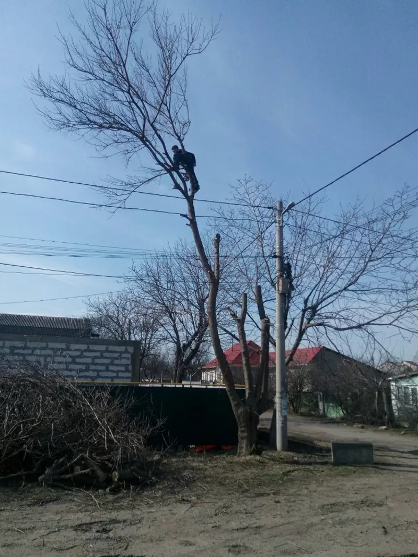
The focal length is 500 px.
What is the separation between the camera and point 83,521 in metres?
5.89

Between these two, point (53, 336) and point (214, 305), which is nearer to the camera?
point (214, 305)

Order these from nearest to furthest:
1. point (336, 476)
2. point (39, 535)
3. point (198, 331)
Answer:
point (39, 535), point (336, 476), point (198, 331)

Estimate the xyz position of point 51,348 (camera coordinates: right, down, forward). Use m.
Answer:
(-4.58, 2.05, 14.52)

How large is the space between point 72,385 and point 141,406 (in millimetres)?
2486

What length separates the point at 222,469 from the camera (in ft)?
30.2

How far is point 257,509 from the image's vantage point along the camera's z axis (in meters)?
6.66

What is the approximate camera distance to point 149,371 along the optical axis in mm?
34469

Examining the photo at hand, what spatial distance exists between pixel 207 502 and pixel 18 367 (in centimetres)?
498

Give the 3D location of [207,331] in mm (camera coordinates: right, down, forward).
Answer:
(-55, 2242, 21016)

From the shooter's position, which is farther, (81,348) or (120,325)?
(120,325)

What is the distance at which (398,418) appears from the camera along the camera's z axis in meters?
19.2

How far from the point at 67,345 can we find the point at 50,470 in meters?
7.31

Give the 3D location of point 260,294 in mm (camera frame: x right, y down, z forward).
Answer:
(1273, 396, 12227)

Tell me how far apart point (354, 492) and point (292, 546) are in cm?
284

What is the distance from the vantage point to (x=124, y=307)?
31016 mm

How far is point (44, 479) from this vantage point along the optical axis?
7.37 meters

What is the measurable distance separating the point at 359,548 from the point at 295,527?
33.1 inches

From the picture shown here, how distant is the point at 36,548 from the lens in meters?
5.03

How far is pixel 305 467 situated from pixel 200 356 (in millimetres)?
15455

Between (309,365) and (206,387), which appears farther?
(309,365)

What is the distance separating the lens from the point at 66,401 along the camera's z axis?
908cm

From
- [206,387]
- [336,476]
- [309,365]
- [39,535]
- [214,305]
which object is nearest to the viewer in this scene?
[39,535]
